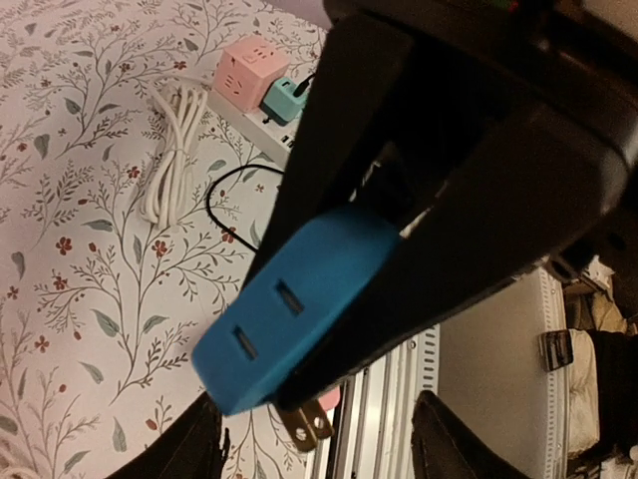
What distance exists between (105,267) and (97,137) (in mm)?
148

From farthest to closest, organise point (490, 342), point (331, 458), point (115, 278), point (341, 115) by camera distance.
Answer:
point (490, 342)
point (331, 458)
point (115, 278)
point (341, 115)

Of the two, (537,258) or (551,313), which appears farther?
(551,313)

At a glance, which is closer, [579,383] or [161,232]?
[161,232]

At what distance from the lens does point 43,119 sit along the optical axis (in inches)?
11.10

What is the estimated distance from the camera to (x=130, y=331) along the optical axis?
10.33 inches

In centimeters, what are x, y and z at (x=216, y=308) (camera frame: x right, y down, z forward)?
(-9.4, 7.1, 30.9)

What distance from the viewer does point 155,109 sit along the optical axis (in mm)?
354

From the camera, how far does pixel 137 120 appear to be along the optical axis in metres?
0.338

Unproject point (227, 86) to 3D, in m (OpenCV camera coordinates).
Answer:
(-0.100, -0.167, 0.352)

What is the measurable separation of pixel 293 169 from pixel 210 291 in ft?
0.890

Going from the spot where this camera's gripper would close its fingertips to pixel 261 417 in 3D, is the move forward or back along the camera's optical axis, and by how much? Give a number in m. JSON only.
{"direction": "forward", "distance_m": 0.194}

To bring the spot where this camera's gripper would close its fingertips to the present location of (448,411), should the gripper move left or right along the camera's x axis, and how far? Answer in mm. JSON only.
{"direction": "right", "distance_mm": 35}

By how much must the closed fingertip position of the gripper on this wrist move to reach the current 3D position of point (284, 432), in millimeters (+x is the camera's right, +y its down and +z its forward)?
(-31, 139, 197)

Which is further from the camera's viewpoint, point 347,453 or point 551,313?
point 551,313

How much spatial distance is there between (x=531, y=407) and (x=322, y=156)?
64.2cm

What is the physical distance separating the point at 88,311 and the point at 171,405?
111 mm

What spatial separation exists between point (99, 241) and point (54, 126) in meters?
0.153

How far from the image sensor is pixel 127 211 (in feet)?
0.984

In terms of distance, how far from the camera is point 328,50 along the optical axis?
61 mm

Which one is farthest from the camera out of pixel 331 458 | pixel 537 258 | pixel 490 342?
pixel 490 342

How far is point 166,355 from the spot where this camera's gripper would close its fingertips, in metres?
0.229

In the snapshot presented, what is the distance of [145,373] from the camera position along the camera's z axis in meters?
0.255

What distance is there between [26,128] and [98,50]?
150 millimetres

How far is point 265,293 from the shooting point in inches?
2.50

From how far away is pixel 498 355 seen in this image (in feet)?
1.533

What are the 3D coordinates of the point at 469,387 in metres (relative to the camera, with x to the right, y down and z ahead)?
(0.216, 0.216, 0.413)
